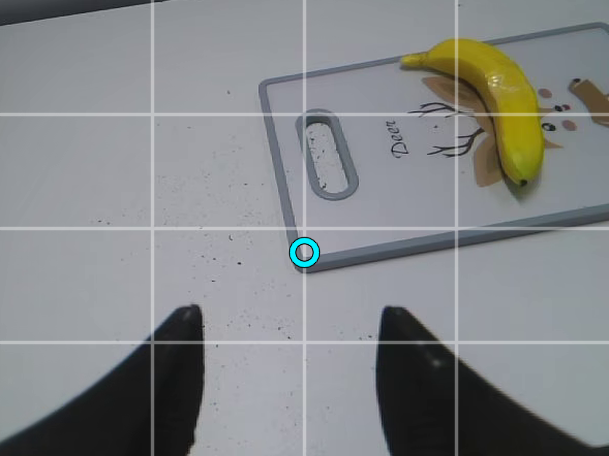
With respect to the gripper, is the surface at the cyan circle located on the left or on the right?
Right
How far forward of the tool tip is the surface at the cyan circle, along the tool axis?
23.8 cm
